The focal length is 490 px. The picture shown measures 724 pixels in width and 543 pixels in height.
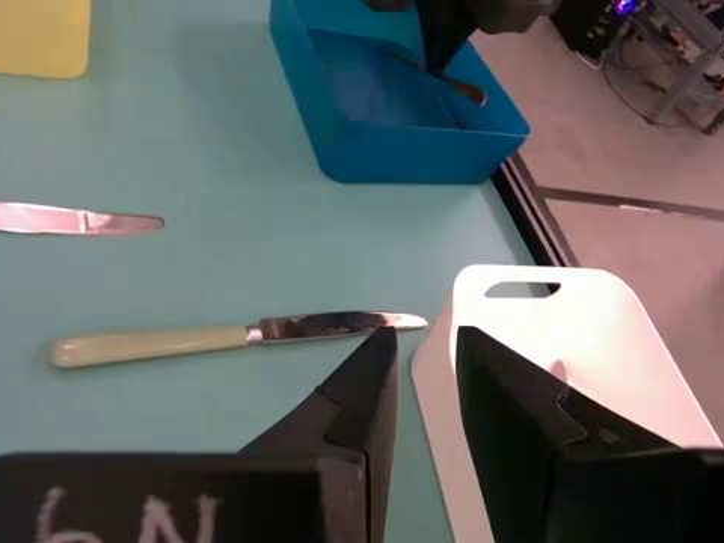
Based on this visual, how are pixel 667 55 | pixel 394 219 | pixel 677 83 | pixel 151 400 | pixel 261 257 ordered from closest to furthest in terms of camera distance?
pixel 151 400 < pixel 261 257 < pixel 394 219 < pixel 677 83 < pixel 667 55

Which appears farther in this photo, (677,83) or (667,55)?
(667,55)

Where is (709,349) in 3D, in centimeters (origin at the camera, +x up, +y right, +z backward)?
(-28.9, 129.3, -175.3)

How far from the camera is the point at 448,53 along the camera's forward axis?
43.3 centimetres

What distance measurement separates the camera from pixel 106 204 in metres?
0.320

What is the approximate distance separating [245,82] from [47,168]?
0.605 ft

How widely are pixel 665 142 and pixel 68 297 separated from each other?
3.240 meters

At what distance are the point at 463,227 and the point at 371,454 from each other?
374mm

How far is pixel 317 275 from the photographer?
0.340m

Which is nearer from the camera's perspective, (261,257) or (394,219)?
(261,257)

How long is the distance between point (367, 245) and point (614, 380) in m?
0.195

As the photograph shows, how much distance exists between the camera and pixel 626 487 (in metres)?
0.047

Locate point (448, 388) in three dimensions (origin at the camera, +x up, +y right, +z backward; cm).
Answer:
(-6.3, 4.7, -26.5)

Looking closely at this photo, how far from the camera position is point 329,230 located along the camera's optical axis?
369 mm

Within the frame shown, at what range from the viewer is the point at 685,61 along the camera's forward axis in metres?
3.168

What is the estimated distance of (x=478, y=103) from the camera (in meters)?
0.482

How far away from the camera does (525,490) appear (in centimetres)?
7.0
